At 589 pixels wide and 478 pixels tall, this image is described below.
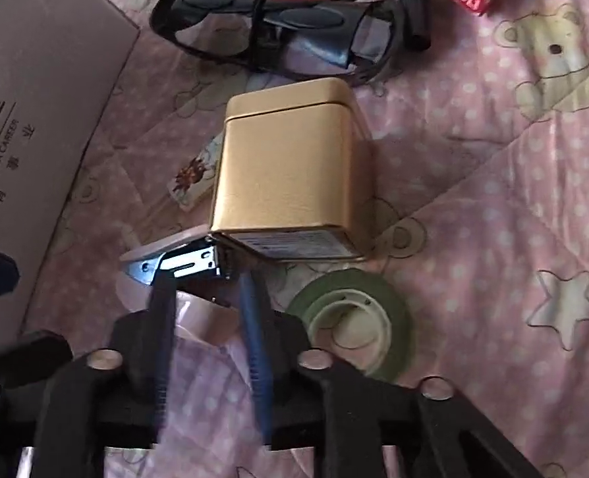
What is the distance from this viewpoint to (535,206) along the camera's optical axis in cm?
13.2

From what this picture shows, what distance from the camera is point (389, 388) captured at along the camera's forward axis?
8.4 cm

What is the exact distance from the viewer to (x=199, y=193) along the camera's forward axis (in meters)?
0.18

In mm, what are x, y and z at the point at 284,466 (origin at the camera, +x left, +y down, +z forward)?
(-1, 88, 140)

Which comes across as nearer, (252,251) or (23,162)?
(252,251)

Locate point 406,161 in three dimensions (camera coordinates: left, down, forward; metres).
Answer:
(-0.045, -0.029, 0.155)

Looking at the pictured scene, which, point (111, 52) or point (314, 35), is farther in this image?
point (111, 52)

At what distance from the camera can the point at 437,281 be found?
0.14 m

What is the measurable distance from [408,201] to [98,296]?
0.16 metres

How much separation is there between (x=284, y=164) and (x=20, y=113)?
0.17 m

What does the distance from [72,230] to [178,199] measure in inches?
3.09

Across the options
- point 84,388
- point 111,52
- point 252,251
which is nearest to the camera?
point 84,388

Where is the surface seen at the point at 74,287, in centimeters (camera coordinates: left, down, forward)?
(12.0, 3.1, 20.2)

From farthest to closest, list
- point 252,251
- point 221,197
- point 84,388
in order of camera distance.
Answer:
1. point 252,251
2. point 221,197
3. point 84,388

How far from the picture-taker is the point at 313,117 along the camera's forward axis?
12.4 centimetres

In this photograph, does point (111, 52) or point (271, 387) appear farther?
point (111, 52)

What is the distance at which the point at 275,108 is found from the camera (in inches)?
5.11

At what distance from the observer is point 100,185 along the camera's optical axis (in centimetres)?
21.5

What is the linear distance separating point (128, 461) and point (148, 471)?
13mm

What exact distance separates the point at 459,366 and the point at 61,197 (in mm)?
236

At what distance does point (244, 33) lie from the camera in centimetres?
20.8

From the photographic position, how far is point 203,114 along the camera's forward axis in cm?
20.1

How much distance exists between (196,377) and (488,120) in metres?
0.16
